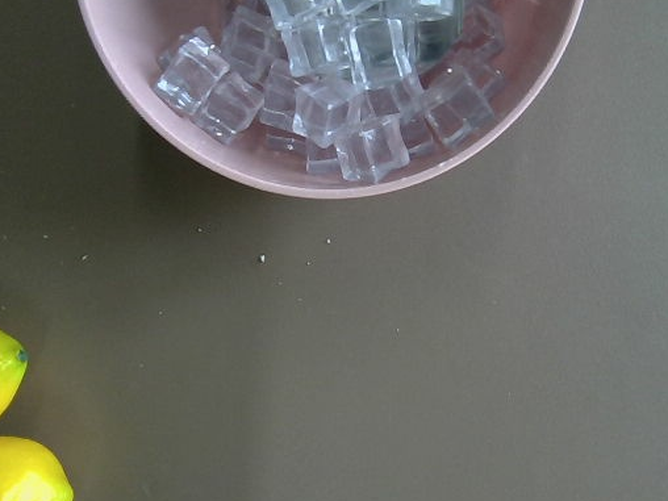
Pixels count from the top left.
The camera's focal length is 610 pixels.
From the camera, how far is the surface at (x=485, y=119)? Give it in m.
Around 0.249 metres

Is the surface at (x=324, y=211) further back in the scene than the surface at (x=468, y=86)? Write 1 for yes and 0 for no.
1

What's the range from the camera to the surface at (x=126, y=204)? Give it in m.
Around 0.336 metres

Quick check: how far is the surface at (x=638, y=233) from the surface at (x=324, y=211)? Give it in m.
Around 0.171 metres

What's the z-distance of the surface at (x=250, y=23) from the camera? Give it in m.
Around 0.275 metres

